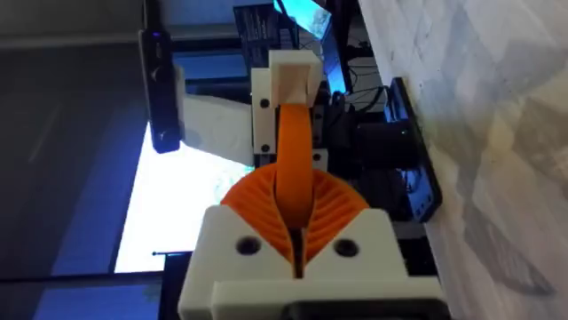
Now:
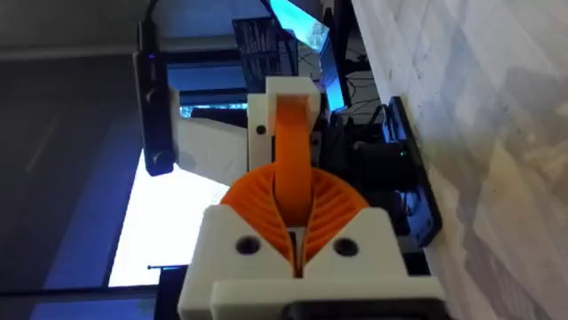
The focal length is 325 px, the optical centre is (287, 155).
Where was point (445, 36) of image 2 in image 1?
[446, 12]
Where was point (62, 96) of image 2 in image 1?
[63, 86]
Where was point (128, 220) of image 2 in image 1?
[132, 208]
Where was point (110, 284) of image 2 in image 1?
[116, 270]
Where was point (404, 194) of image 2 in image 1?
[405, 172]
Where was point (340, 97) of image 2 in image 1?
[341, 82]
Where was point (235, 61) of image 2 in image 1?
[236, 50]
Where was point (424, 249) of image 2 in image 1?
[424, 224]
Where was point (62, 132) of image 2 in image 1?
[64, 122]
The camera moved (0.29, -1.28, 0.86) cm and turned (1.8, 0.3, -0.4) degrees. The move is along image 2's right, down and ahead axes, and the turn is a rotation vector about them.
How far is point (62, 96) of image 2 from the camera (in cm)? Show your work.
Match in image 1: (63, 86)
Lens distortion: small
Without the rotation = (63, 86) rotated by (-1.8, -0.3, 0.4) degrees = (62, 95)
Shift in y = 95 - 96 = -1 px, too small to triangulate
Estimated depth: about 329.4 cm
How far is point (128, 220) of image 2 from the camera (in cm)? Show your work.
Match in image 1: (132, 208)
Lens distortion: small
Without the rotation = (132, 208) rotated by (-1.8, -0.3, 0.4) degrees = (129, 218)
Shift in y = 218 - 220 = -2 px, too small to triangulate
Estimated depth: about 257.3 cm
